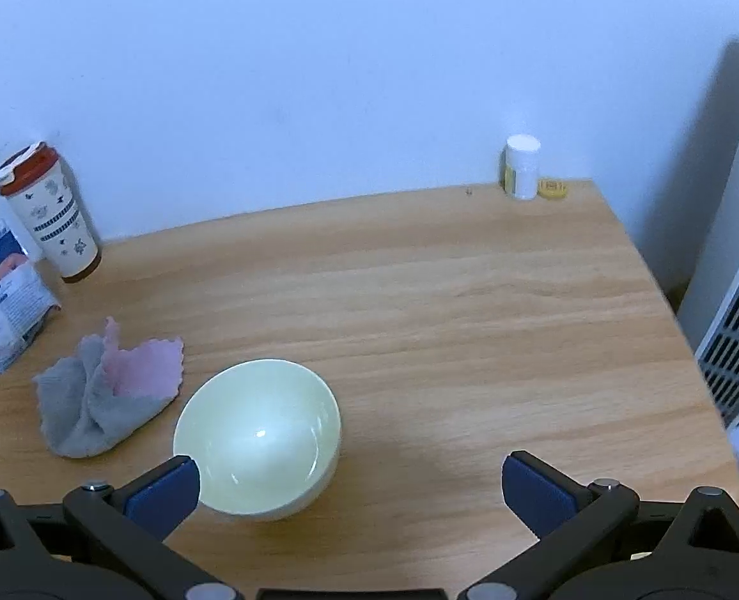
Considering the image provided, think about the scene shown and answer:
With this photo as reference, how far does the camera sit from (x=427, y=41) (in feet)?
1.377

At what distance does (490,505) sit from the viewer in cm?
29.2

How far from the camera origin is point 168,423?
1.207 ft

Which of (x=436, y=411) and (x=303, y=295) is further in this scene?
(x=303, y=295)

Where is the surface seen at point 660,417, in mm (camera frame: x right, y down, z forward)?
(230, 87, 318)

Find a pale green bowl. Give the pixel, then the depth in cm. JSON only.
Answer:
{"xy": [259, 437], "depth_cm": 32.6}

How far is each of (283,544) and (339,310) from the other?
0.216m

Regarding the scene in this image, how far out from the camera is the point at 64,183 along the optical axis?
0.468 m

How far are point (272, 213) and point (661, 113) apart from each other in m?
0.481

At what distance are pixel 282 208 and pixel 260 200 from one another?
0.030 m

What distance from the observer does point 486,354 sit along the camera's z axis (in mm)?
383

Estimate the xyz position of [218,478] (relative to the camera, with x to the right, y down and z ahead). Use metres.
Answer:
(-0.101, 0.119, 0.294)

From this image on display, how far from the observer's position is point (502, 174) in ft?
1.717

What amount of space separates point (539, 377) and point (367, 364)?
141mm

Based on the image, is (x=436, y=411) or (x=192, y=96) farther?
(x=192, y=96)

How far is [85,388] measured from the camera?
37.5 cm

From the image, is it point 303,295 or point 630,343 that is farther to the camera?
point 303,295

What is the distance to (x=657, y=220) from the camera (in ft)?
1.802
